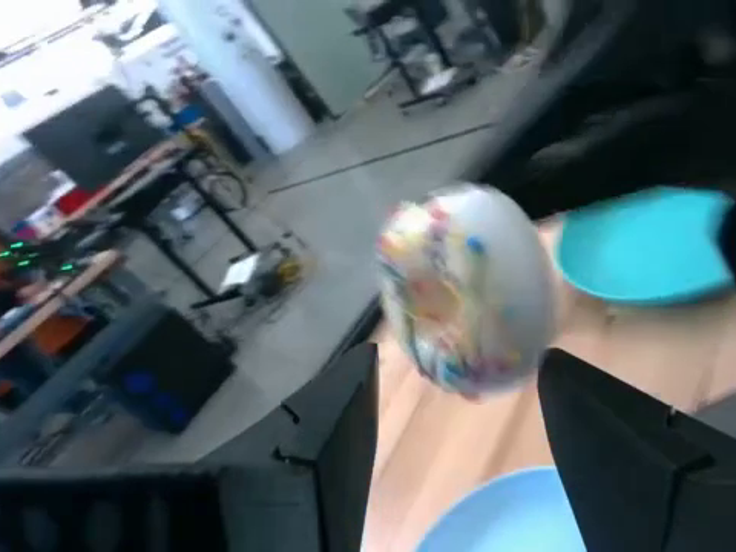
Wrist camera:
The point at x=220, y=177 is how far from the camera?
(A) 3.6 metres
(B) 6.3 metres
(A) 3.6 metres
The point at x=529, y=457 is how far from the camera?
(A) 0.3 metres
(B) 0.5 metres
(A) 0.3 metres
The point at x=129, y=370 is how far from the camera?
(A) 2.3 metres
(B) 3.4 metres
(A) 2.3 metres
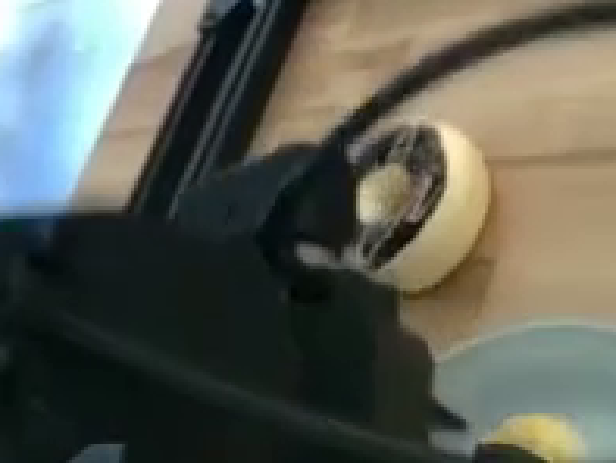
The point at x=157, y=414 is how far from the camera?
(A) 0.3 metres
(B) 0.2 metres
(B) 0.2 metres
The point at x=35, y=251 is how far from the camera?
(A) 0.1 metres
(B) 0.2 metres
(B) 0.2 metres
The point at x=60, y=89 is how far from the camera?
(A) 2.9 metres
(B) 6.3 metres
(A) 2.9 metres
